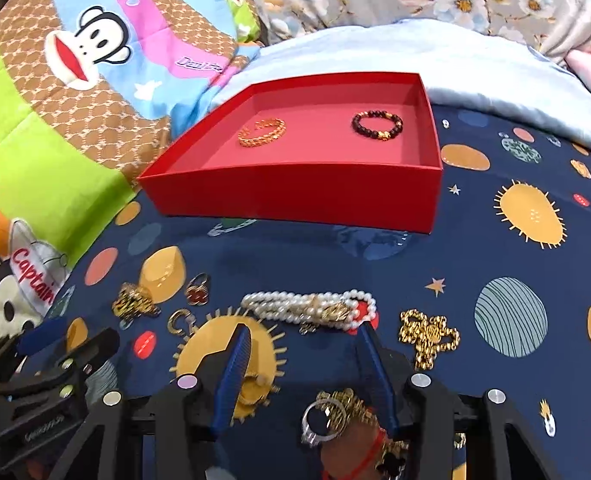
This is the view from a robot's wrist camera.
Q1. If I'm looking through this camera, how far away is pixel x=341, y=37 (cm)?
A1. 70.1

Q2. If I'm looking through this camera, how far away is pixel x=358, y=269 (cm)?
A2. 14.9

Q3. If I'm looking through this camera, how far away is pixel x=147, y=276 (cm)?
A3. 18.8

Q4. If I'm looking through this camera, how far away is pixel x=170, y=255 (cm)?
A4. 19.0

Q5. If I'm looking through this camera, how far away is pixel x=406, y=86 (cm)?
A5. 27.9

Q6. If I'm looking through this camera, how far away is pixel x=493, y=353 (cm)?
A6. 9.7

